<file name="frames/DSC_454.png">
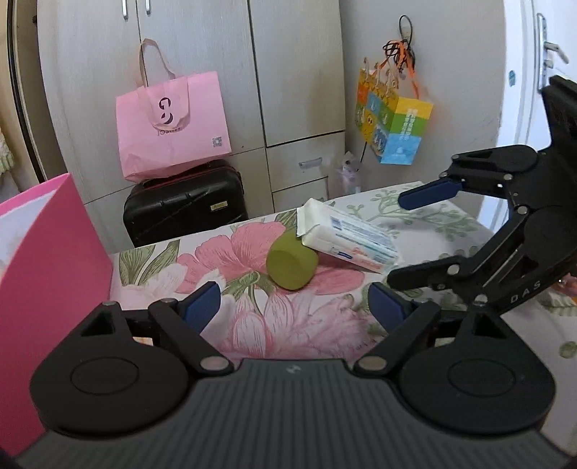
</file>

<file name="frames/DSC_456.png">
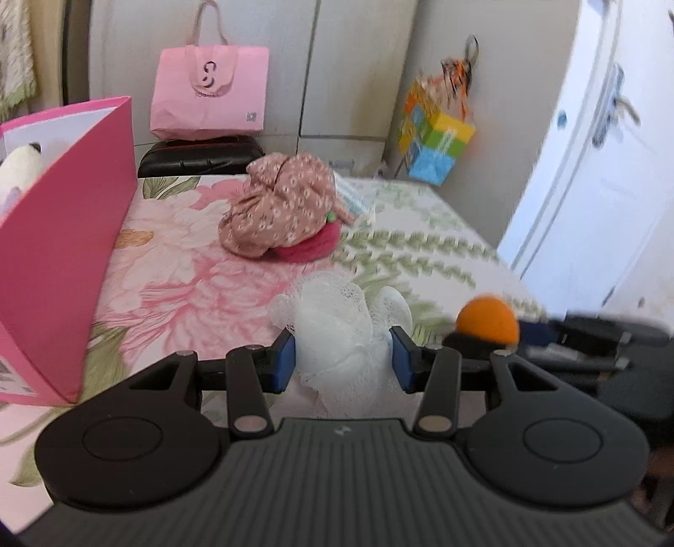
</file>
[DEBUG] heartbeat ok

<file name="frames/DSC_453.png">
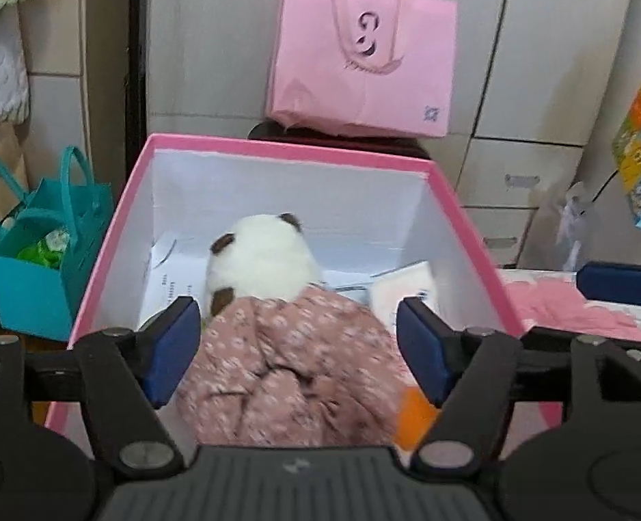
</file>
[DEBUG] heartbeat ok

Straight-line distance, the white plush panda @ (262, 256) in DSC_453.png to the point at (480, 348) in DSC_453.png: 20.0 cm.
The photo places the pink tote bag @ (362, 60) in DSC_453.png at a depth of 82.4 cm.
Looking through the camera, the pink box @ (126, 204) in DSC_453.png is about 27.0 cm away.
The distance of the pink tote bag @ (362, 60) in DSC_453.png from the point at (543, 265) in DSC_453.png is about 75.9 cm.
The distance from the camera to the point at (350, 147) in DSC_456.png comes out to 110.7 cm.
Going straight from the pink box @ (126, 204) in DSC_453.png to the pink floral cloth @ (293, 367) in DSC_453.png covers 13.0 cm.
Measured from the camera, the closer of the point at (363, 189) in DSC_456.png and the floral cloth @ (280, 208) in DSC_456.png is the floral cloth @ (280, 208) in DSC_456.png.
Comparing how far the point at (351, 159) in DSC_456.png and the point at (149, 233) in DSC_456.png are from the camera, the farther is the point at (351, 159) in DSC_456.png.
